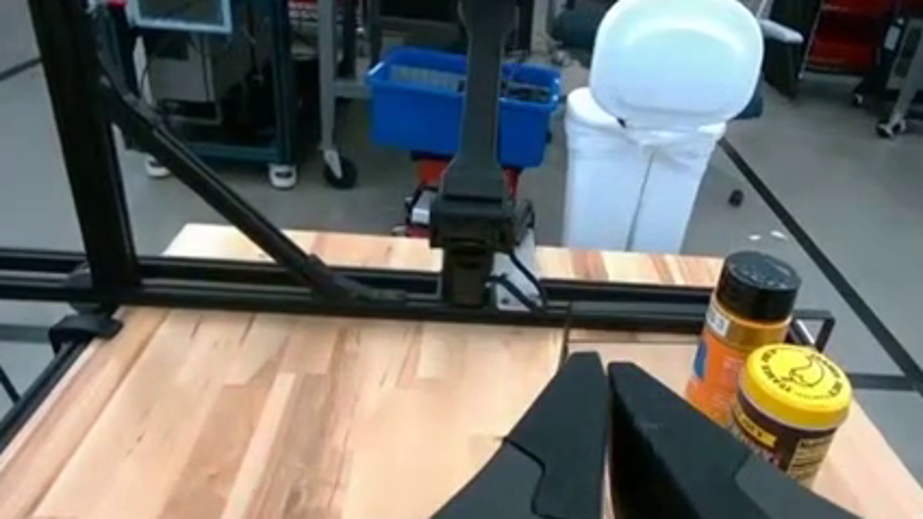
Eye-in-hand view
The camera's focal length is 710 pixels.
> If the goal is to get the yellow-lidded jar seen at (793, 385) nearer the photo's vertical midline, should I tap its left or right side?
right
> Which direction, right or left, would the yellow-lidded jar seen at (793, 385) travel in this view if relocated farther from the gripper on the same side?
right
